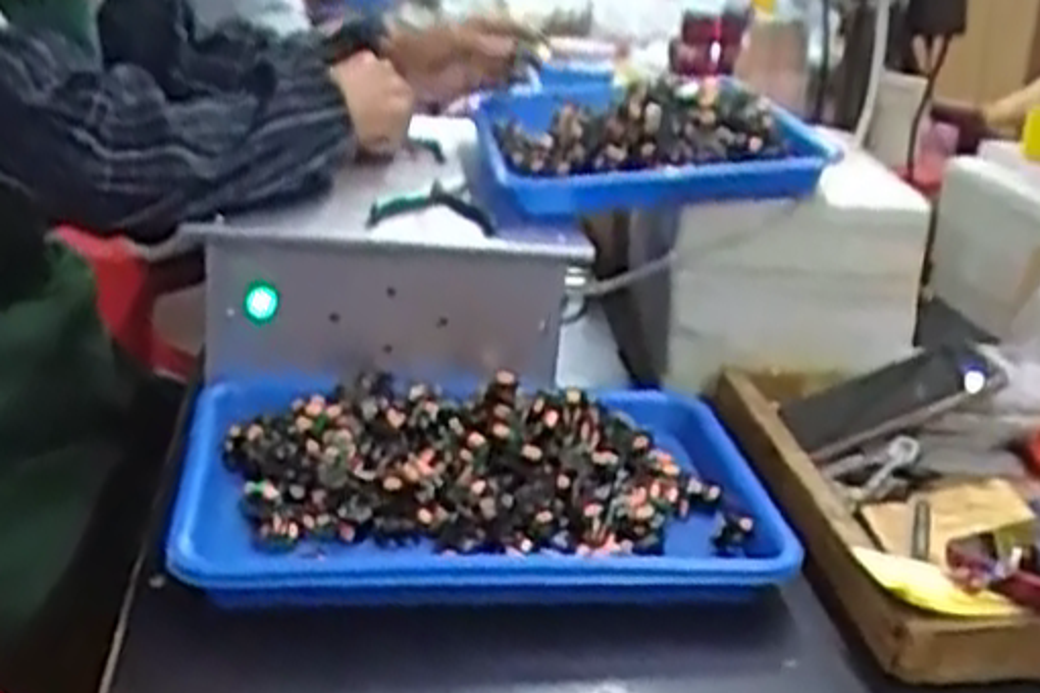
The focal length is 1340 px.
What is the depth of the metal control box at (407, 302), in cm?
87.3
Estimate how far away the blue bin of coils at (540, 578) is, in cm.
78.8
